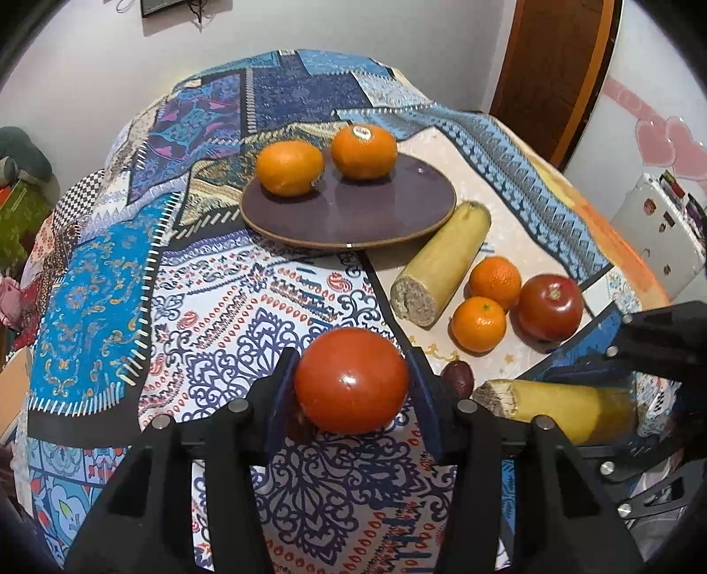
(1) How far is the spot at 314,473 to the spot at 518,327?
(1) 37 centimeters (2) 24 centimeters (3) 16 centimeters
Solution: (3)
(2) I'd like the distance from the camera to the spot at 314,473.
(1) 6 centimeters (2) 11 centimeters (3) 34 centimeters (4) 19 centimeters
Solution: (2)
(3) How far from the camera would you say the spot at 301,503 is?
(1) 5 centimeters (2) 9 centimeters
Solution: (2)
(4) quick check: the spot at 477,207 or the spot at 518,327 closer to cam?
(1) the spot at 477,207 (2) the spot at 518,327
Solution: (2)
(5) What distance separates the spot at 467,190 from the camera?
(1) 55 centimeters (2) 12 centimeters (3) 25 centimeters (4) 5 centimeters
Solution: (3)
(6) Between the spot at 393,434 and the spot at 152,148, what's closest to the camera?
(1) the spot at 152,148 (2) the spot at 393,434
Solution: (2)
